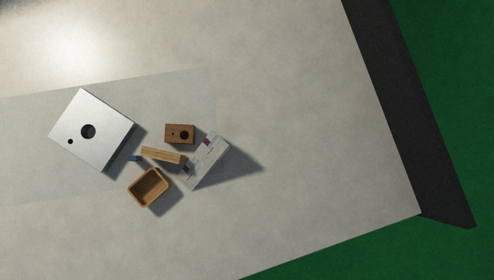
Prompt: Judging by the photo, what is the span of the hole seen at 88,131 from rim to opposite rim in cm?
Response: About 3.8 cm.

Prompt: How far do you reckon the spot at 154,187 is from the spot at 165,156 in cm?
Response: About 11.7 cm.

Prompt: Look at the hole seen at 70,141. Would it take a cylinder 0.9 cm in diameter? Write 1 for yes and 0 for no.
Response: 1

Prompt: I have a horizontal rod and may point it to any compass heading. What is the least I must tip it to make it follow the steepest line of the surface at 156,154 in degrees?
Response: About 0°.

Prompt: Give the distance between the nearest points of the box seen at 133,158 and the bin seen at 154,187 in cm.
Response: About 3.4 cm.

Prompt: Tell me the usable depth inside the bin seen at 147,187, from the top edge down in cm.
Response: About 4.1 cm.

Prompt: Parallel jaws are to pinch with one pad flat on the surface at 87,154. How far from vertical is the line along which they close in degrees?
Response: About 0°.

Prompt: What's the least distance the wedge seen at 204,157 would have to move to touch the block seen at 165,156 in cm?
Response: About 0.6 cm.

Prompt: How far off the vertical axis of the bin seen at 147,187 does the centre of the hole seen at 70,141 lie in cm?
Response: About 22.5 cm.

